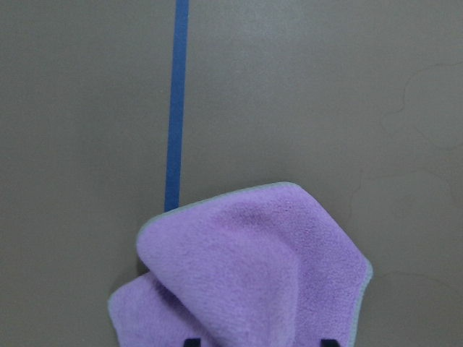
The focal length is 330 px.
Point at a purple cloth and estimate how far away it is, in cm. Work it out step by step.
Pixel: (256, 267)
Edge pixels: (146, 264), (369, 264)
Size in pixels = 369 - 146 = 223 px
True size ≈ 13.8 cm
Depth = focal length * true size / size in pixels = 330 * 13.8 / 223 = 20.4 cm
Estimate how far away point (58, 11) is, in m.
0.249
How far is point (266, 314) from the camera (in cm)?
18.8
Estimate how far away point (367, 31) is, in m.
0.262
